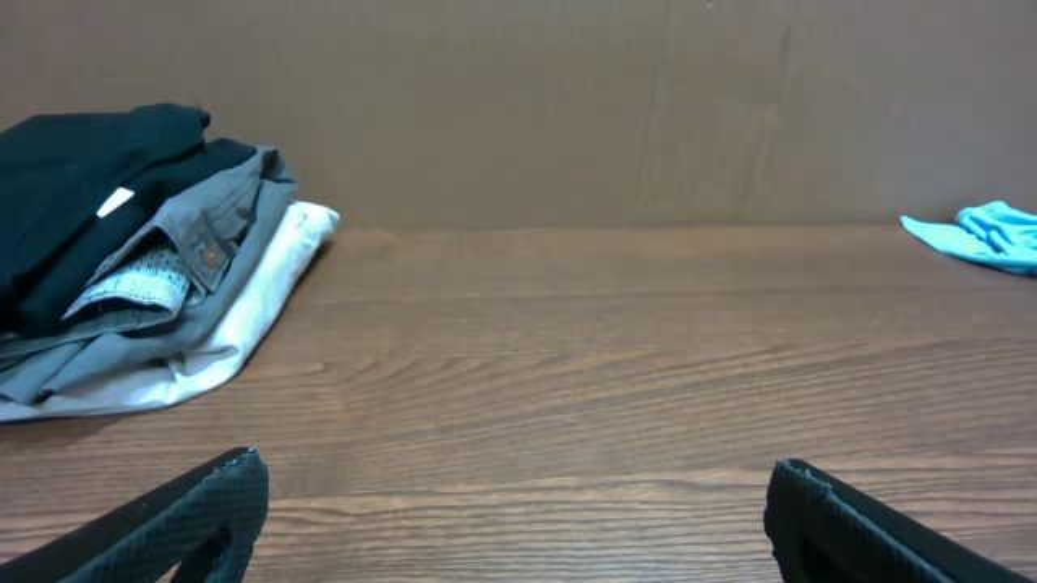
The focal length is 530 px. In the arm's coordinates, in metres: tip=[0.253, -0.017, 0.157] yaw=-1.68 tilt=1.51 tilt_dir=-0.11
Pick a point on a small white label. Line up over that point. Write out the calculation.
Small white label: pixel (123, 193)
Spot straight below the gripper: below the picture
Gap right in the picture ≈ -0.259 m
Gap up in the picture ≈ 0.262 m
Picture right, in the arm's axes = (cos(yaw), sin(yaw)) = (cos(-1.68), sin(-1.68)) = (-0.109, -0.994)
Picture up, in the arm's axes = (-sin(yaw), cos(yaw)) = (0.994, -0.109)
Move = gap right × picture right + gap up × picture up = -0.259 × (-0.109, -0.994) + 0.262 × (0.994, -0.109) = (0.289, 0.229) m
New position = tip + move = (0.253, -0.017) + (0.289, 0.229) = (0.542, 0.212) m
Distance to move = √(0.289² + 0.229²) = 0.369 m
Lined up before moving (within 0.02 m)? 0.369 ≥ 0.02, so no
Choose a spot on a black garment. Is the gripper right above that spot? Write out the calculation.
Black garment: pixel (170, 177)
Spot straight below the gripper: below the picture
Gap right in the picture ≈ -0.249 m
Gap up in the picture ≈ 0.297 m
Picture right, in the arm's axes = (cos(yaw), sin(yaw)) = (cos(-1.68), sin(-1.68)) = (-0.109, -0.994)
Picture up, in the arm's axes = (-sin(yaw), cos(yaw)) = (0.994, -0.109)
Move = gap right × picture right + gap up × picture up = -0.249 × (-0.109, -0.994) + 0.297 × (0.994, -0.109) = (0.322, 0.215) m
New position = tip + move = (0.253, -0.017) + (0.322, 0.215) = (0.575, 0.198) m
Distance to move = √(0.322² + 0.215²) = 0.387 m
Lined up (within 0.02 m)? 0.387 ≥ 0.02, so no
